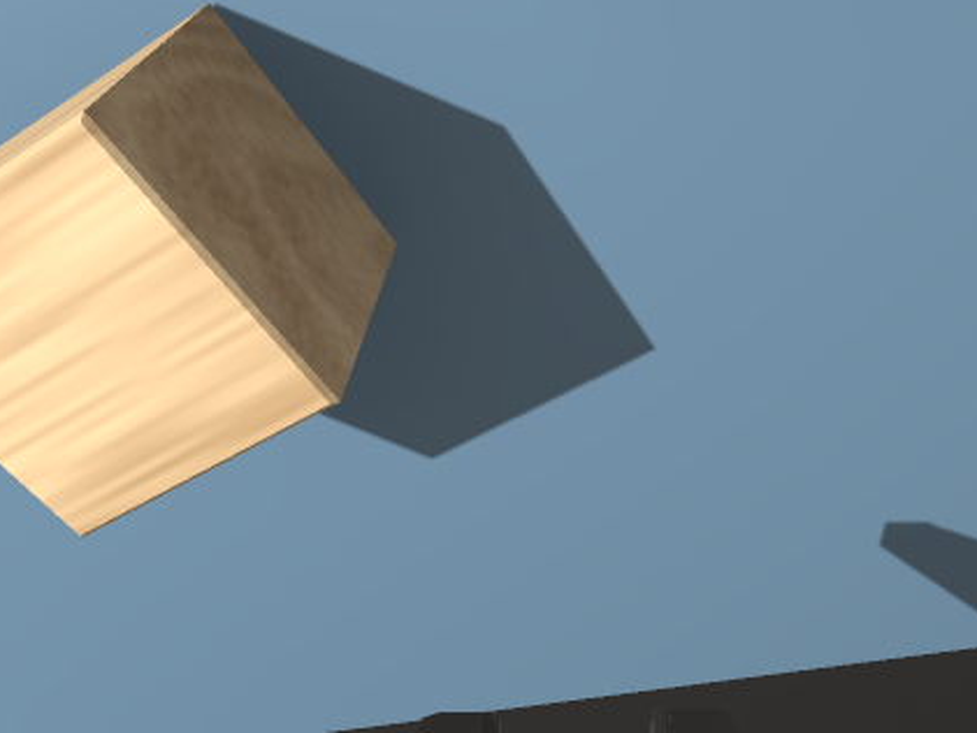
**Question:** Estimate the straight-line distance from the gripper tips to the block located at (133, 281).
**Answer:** 2.9 in

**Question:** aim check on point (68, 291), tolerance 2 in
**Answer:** no

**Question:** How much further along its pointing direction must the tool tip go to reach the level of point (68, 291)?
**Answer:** 1.3 in

